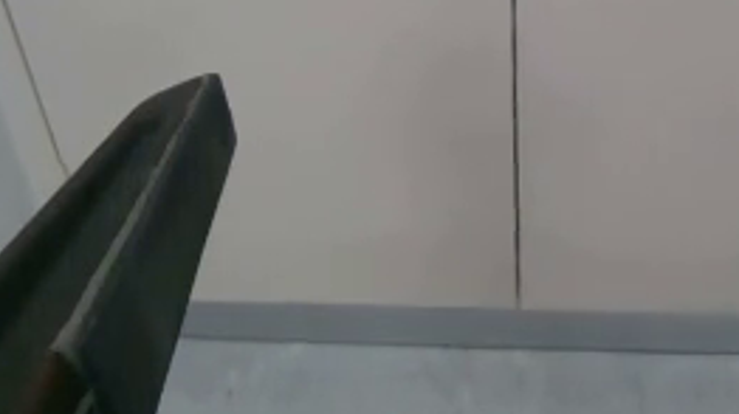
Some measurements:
| the spot at (678, 285) depth value (centimetres) | 83 |
| depth of the spot at (311, 364) (centimetres) | 97 |
| distant one of the spot at (416, 184), the spot at (534, 328) | spot at (534, 328) |
